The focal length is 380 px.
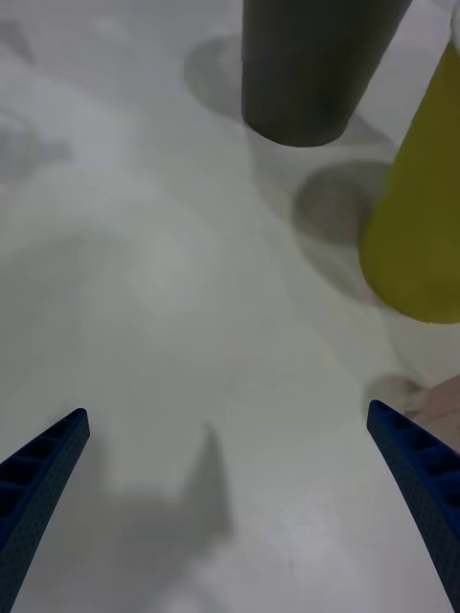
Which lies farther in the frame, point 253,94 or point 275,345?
point 253,94

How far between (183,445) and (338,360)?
169 millimetres

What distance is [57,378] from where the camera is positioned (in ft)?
1.079

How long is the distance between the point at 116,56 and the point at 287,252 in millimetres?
422

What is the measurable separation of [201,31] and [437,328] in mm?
595

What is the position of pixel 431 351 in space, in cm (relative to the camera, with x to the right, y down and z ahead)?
(21.1, 4.3, 38.3)

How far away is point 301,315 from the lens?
0.388m

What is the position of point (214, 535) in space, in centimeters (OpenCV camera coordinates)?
(-0.9, 17.4, 28.6)

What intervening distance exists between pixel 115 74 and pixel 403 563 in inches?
26.48

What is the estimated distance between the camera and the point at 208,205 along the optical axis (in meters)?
0.444

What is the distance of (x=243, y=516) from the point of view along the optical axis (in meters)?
0.295

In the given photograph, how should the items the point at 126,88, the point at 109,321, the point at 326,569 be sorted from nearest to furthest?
the point at 326,569, the point at 109,321, the point at 126,88

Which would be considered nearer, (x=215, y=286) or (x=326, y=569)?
(x=326, y=569)

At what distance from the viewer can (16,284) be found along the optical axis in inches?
14.47

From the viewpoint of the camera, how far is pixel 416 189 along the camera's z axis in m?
0.295

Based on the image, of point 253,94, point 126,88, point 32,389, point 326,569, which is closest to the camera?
point 326,569

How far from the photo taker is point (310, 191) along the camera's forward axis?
0.470m

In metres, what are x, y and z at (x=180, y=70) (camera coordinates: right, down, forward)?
(-0.069, -0.363, 0.565)

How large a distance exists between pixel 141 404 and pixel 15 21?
2.089ft

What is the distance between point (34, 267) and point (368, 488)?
1.228 ft

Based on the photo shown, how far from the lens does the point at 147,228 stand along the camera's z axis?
0.419m

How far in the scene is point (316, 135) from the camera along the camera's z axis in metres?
0.491

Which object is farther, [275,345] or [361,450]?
[275,345]
